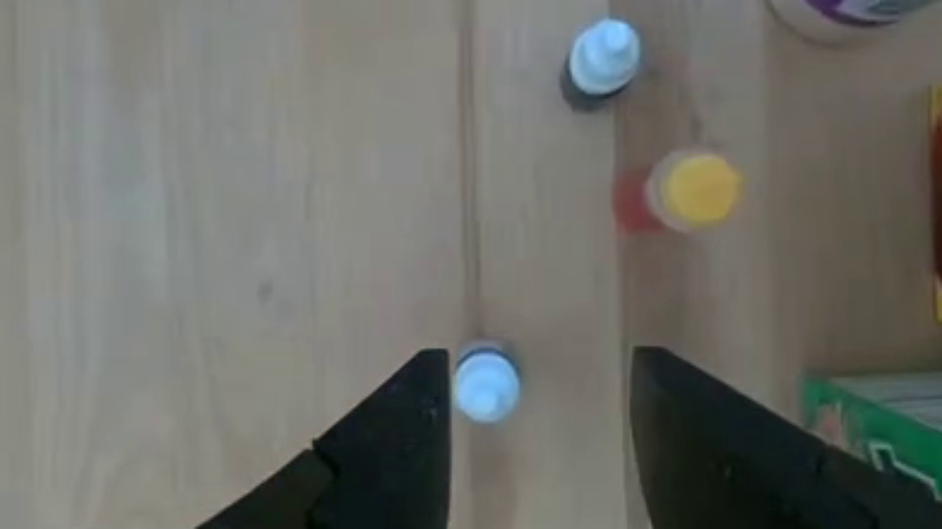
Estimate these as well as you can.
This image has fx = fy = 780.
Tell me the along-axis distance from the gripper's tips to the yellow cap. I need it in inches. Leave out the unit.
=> 2.8
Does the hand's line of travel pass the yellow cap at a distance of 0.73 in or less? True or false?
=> False.
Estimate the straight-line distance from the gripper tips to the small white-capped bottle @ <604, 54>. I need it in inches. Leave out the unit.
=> 4.4
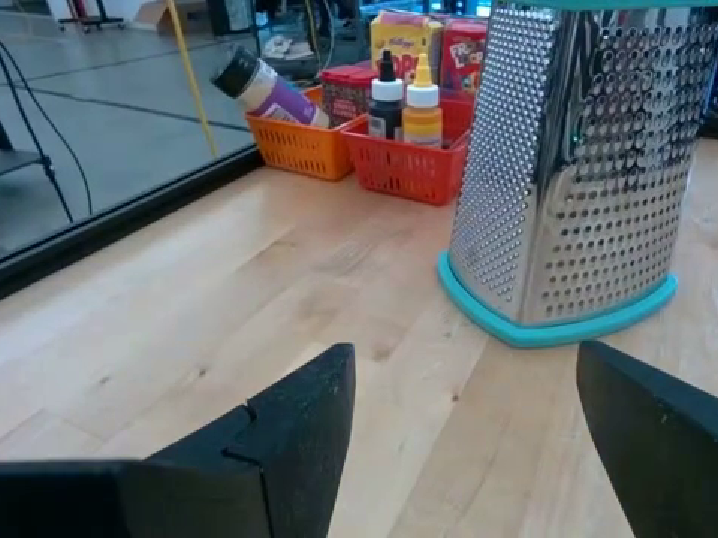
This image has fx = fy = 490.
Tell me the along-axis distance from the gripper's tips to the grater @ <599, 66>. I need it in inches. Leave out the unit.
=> 5.7
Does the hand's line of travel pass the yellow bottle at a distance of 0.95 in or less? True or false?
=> False.
